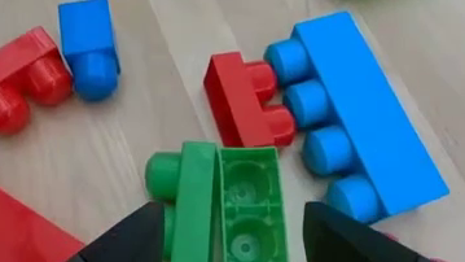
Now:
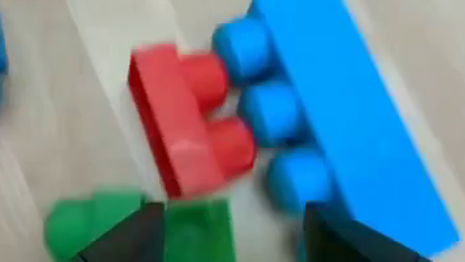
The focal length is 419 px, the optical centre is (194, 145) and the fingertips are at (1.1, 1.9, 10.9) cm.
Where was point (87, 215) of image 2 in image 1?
[177, 162]
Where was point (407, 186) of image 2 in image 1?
[409, 158]
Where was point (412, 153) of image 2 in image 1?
[413, 136]
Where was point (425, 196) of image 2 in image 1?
[423, 164]
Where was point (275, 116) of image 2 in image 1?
[310, 106]
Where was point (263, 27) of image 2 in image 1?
[302, 47]
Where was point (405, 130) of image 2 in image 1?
[407, 120]
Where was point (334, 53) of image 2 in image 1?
[353, 65]
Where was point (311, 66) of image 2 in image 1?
[336, 73]
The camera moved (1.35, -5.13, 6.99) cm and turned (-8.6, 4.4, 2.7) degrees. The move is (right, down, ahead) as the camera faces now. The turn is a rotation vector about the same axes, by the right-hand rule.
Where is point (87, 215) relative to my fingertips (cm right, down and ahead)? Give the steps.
Match in image 1: (177, 162)
Lens distortion: small
Corrected for the turn = (177, 162) rotated by (8.6, -4.4, -2.7) degrees = (144, 100)
Disparity in y = 100 − 215 = -115 px
Pixels from centre = 100 − 145 = -45 px
Depth = (focal length × move down − pixels from centre × move ahead) ÷ disparity = (419 × (-5.13) − (-45) × 6.99) ÷ (-115) = (-2149.47 − (-314.55)) ÷ (-115) = -1834.92 ÷ (-115) = 16.0 cm
Right of the camera = (x − centre x) × depth ÷ focal length = (87 − 194) × 16.0 ÷ 419 = -4.1 cm
Down from the camera = (y − centre y) × depth ÷ focal length = (215 − 145) × 16.0 ÷ 419 = 2.7 cm
Offset = (right, down, depth) − fingertips = (-4.1, 2.7, 16.0) − (1.1, 1.9, 10.9) = (-5.2, 0.8, 5.1) cm
Between the fingers? no
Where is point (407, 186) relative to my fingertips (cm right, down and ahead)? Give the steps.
Match in image 1: (409, 158)
Lens distortion: small
Corrected for the turn = (409, 158) rotated by (8.6, -4.4, -2.7) degrees = (370, 86)
Disparity in y = 86 − 186 = -100 px
Pixels from centre = 86 − 145 = -59 px
Depth = (focal length × move down − pixels from centre × move ahead) ÷ disparity = (419 × (-5.13) − (-59) × 6.99) ÷ (-100) = (-2149.47 − (-412.41)) ÷ (-100) = -1737.06 ÷ (-100) = 17.4 cm
Right of the camera = (x − centre x) × depth ÷ focal length = (407 − 194) × 17.4 ÷ 419 = 8.8 cm
Down from the camera = (y − centre y) × depth ÷ focal length = (186 − 145) × 17.4 ÷ 419 = 1.7 cm
Offset = (right, down, depth) − fingertips = (8.8, 1.7, 17.4) − (1.1, 1.9, 10.9) = (7.7, -0.2, 6.5) cm
Between the fingers? no
